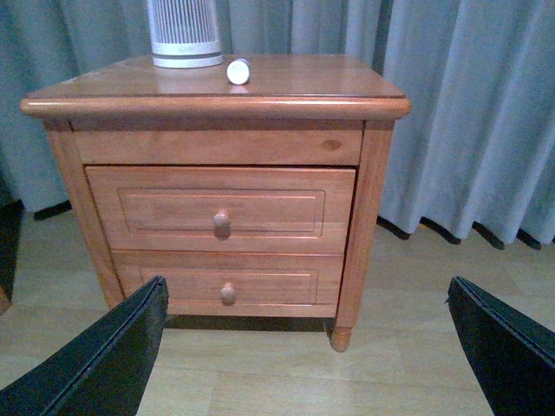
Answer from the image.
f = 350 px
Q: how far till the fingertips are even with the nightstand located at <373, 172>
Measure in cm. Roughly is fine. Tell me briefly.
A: Approx. 36 centimetres.
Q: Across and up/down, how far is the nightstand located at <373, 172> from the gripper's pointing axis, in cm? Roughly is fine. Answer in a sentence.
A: The alignment correction needed for the nightstand located at <373, 172> in the gripper's own frame is 12 centimetres right and 12 centimetres down.
